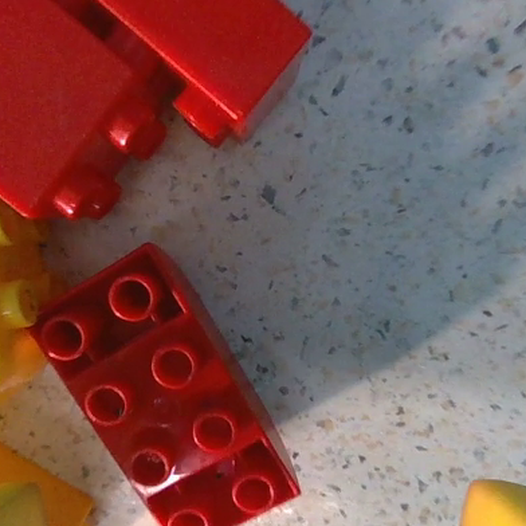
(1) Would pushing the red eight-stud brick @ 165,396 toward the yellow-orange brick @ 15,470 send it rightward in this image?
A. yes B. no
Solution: B
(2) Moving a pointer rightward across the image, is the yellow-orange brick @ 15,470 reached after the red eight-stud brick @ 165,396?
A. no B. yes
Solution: A
